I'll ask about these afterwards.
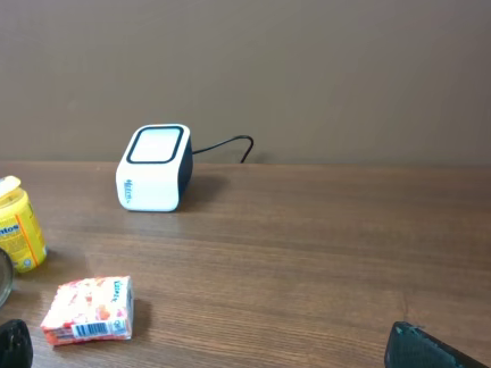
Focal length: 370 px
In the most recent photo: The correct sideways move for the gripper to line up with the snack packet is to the left.
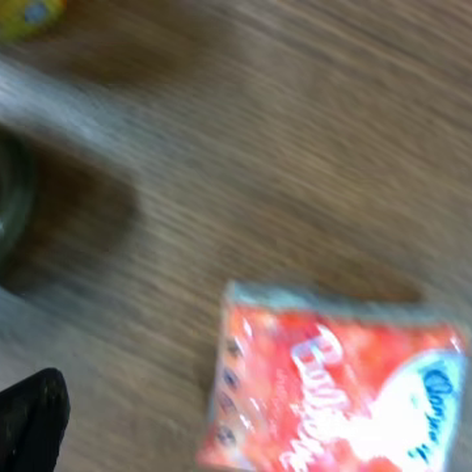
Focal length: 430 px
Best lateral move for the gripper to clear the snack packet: left.
